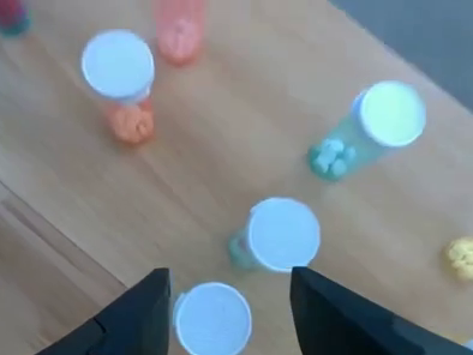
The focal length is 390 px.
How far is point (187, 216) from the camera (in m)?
0.199
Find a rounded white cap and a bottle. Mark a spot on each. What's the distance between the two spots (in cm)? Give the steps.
Rounded white cap: pixel (283, 226), depth ≈ 13.9 cm
Bottle: pixel (382, 125), depth ≈ 14.7 cm
Gap across the image ≈ 5.5 cm
Depth gap = 14.7 - 13.9 = 0.8 cm
Straight-line distance = sqrt(gap across the image^2 + depth gap^2) = sqrt(5.5^2 + 0.8^2) = 5.6 cm
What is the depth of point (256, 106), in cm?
21.5
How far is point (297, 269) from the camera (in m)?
0.106
